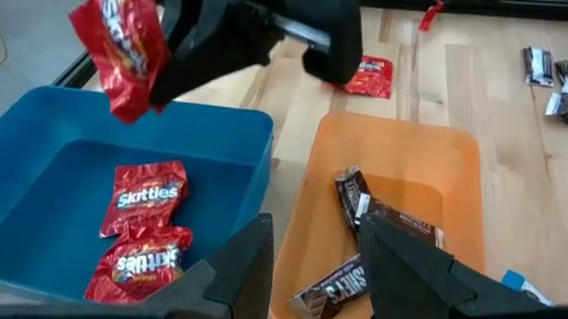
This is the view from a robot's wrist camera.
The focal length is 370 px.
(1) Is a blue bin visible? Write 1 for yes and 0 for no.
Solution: 1
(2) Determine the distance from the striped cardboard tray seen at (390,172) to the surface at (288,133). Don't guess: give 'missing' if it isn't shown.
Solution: missing
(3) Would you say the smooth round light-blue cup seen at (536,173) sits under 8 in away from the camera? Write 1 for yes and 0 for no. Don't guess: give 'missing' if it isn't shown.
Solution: missing
